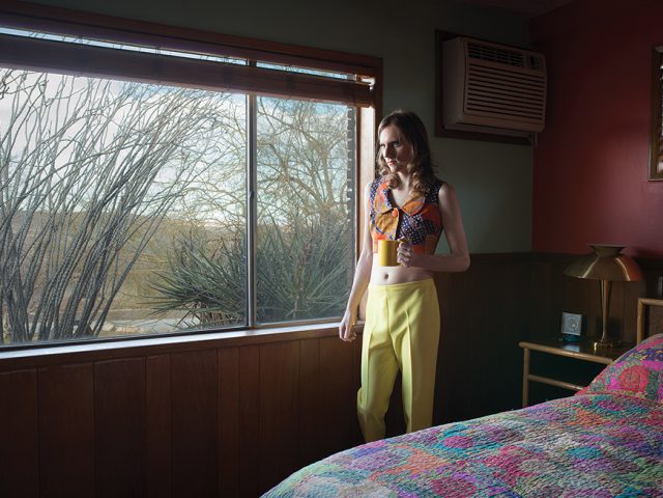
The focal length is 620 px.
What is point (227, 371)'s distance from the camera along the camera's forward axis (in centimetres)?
246

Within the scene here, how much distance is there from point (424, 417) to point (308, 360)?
1.85ft

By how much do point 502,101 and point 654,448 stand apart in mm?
1925

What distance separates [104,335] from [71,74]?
95 cm

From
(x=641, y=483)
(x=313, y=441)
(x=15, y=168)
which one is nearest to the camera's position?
(x=641, y=483)

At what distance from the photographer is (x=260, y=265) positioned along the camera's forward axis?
104 inches

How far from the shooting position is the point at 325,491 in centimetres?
135

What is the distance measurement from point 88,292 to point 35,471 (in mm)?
640

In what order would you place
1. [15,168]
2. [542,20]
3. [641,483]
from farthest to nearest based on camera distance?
1. [542,20]
2. [15,168]
3. [641,483]

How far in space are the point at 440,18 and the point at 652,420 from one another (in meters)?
2.05

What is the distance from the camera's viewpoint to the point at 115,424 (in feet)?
7.39

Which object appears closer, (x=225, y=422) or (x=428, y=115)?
(x=225, y=422)

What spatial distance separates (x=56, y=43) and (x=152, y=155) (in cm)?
51

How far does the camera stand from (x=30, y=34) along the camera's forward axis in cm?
213

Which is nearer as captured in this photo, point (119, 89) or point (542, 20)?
point (119, 89)

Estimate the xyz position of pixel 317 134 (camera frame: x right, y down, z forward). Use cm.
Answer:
(-6, -51, 276)

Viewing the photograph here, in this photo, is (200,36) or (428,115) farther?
(428,115)

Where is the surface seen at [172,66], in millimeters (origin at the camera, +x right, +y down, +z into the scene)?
(-584, -668, 2285)

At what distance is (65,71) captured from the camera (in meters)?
2.12

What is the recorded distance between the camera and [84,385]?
2191 mm

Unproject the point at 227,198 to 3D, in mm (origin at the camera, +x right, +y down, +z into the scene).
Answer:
(-431, -208, 2574)

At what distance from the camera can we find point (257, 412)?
2.54 meters

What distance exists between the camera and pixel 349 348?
2.76m
